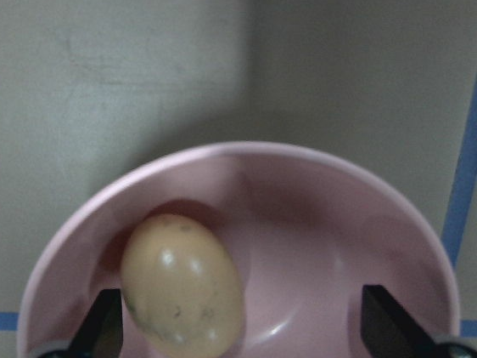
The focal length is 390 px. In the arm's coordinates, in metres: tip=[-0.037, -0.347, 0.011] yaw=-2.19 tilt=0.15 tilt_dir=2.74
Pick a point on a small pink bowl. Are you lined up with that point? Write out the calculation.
Small pink bowl: pixel (316, 230)
Going straight down, the gripper lands at: (238, 296)
Offset right in the image ≈ 0.031 m
Offset up in the image ≈ 0.027 m
Image right, in the arm's axes = (cos(yaw), sin(yaw)) = (cos(-2.19), sin(-2.19)) = (-0.580, -0.814)
Image up, in the arm's axes = (-sin(yaw), cos(yaw)) = (0.814, -0.580)
Move = offset right × image right + offset up × image up = 0.031 × (-0.580, -0.814) + 0.027 × (0.814, -0.580) = (0.004, -0.041) m
Target = tip + move = (-0.037, -0.347) + (0.004, -0.041) = (-0.033, -0.388) m
Length of the move = √(0.004² + (-0.041)²) = 0.041 m
Lined up (within 0.02 m)? 0.041 ≥ 0.02, so no
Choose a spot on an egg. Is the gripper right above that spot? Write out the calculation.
Egg: pixel (179, 294)
Going straight down, the gripper lands at: (238, 296)
Offset right in the image ≈ -0.023 m
Offset up in the image ≈ 0.017 m
Image right, in the arm's axes = (cos(yaw), sin(yaw)) = (cos(-2.19), sin(-2.19)) = (-0.580, -0.814)
Image up, in the arm's axes = (-sin(yaw), cos(yaw)) = (0.814, -0.580)
Move = offset right × image right + offset up × image up = -0.023 × (-0.580, -0.814) + 0.017 × (0.814, -0.580) = (0.027, 0.009) m
Target = tip + move = (-0.037, -0.347) + (0.027, 0.009) = (-0.010, -0.338) m
Length of the move = √(0.027² + 0.009²) = 0.028 m
Lined up (within 0.02 m)? 0.028 ≥ 0.02, so no
